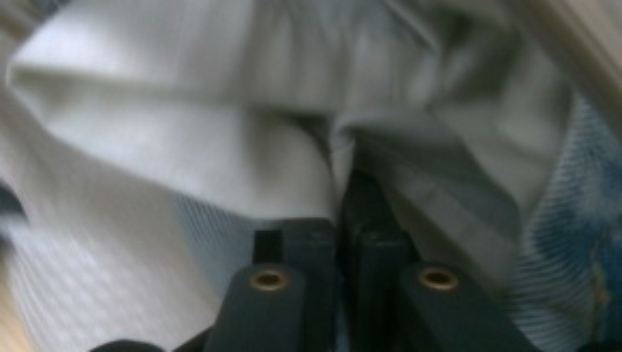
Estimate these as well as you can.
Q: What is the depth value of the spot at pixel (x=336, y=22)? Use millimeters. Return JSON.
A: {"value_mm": 96}
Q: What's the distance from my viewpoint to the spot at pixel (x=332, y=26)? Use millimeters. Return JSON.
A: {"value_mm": 96}
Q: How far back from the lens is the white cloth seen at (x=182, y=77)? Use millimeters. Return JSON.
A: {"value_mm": 92}
